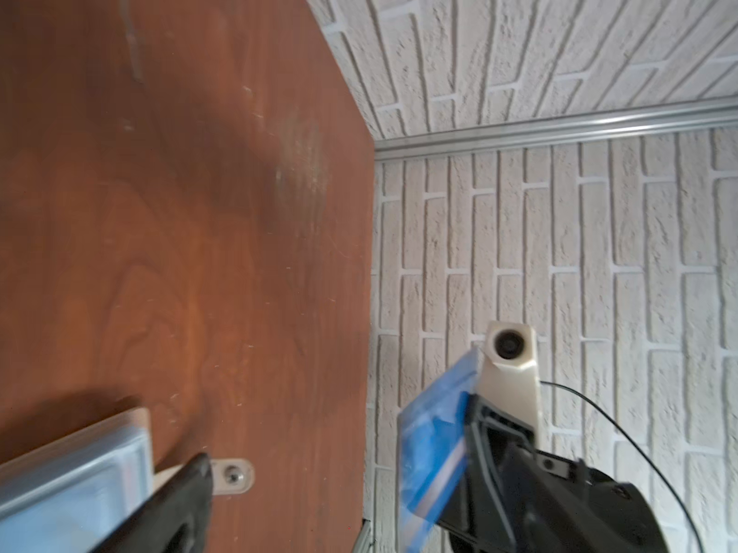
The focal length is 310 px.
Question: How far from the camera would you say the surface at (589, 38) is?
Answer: 0.416 meters

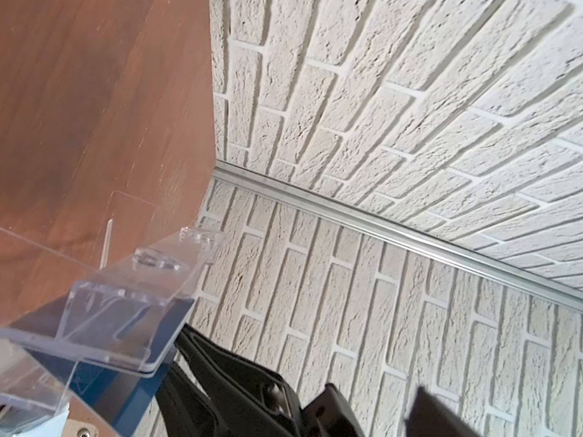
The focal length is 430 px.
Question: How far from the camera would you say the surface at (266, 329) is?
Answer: 0.871 meters

